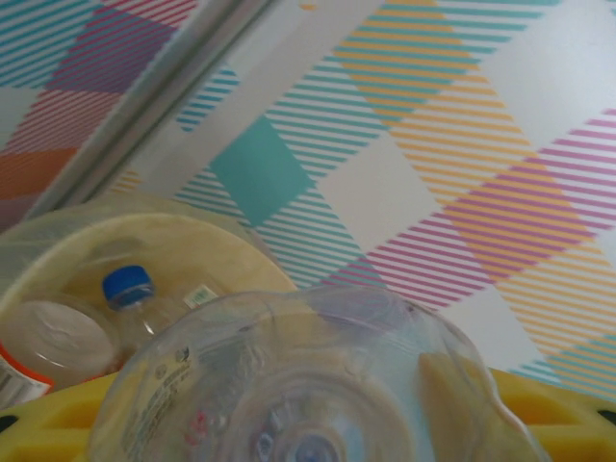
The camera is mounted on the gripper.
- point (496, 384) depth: 7.4cm
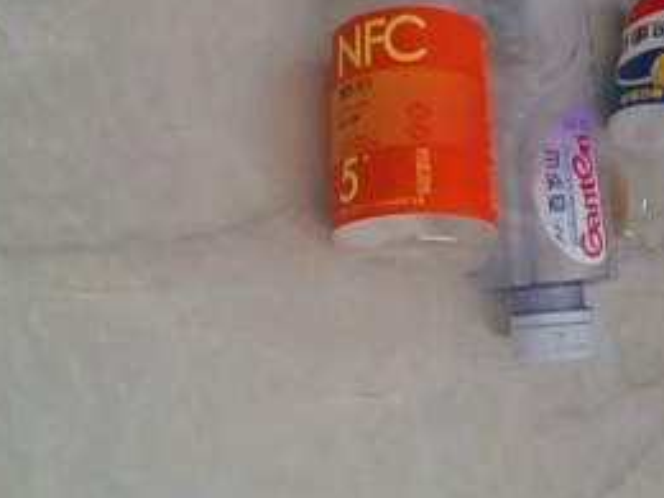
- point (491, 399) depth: 40.6cm
